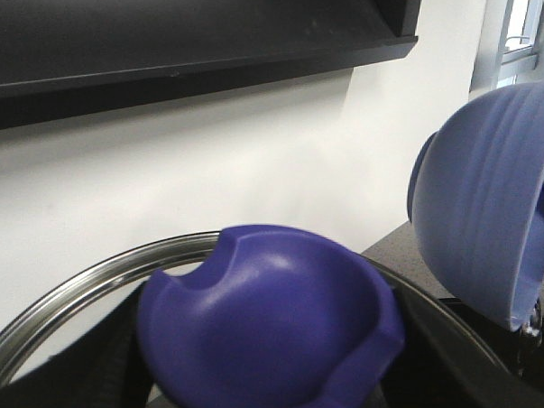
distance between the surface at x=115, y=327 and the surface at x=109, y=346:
0.006 m
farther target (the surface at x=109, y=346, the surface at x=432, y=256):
The surface at x=432, y=256
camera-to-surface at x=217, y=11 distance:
0.312 m
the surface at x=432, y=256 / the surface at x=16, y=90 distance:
0.233 m
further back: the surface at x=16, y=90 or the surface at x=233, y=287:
The surface at x=16, y=90
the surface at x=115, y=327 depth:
0.087 m
